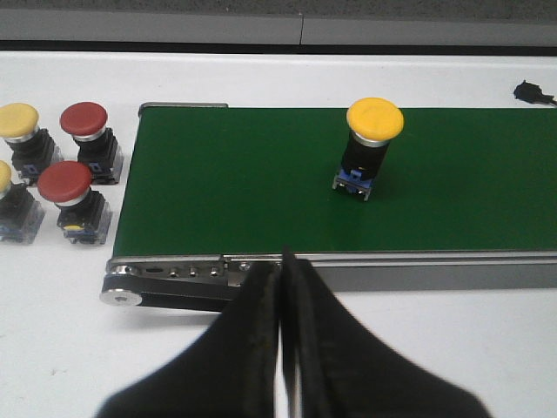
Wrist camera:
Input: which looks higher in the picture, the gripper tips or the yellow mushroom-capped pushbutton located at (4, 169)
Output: The yellow mushroom-capped pushbutton located at (4, 169).
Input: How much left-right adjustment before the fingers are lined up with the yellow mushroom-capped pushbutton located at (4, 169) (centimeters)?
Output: 21.0 cm to the left.
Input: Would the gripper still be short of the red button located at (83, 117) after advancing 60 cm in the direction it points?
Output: No.
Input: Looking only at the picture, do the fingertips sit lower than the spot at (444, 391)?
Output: No.
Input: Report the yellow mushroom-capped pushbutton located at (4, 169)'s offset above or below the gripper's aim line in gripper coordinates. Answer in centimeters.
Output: 3.0 cm down.
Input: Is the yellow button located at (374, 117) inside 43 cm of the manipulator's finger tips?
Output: Yes.
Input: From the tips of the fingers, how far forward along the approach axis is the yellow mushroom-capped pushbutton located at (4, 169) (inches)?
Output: 8.9 in.
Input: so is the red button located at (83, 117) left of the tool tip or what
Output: Yes.
